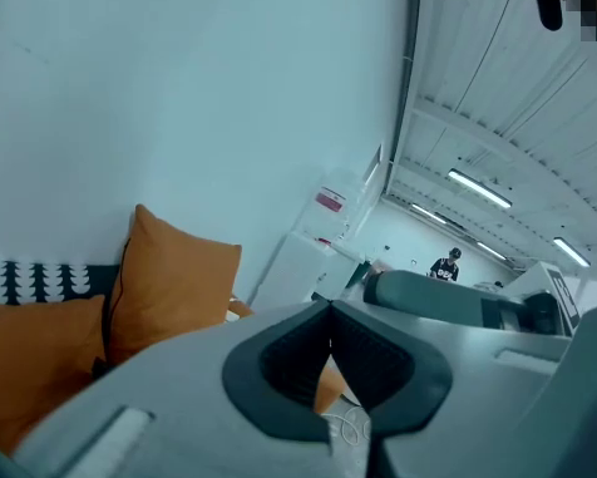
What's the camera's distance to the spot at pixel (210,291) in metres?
0.62

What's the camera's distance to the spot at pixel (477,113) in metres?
1.37

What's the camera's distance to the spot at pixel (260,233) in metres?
1.05

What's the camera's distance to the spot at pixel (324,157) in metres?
1.19

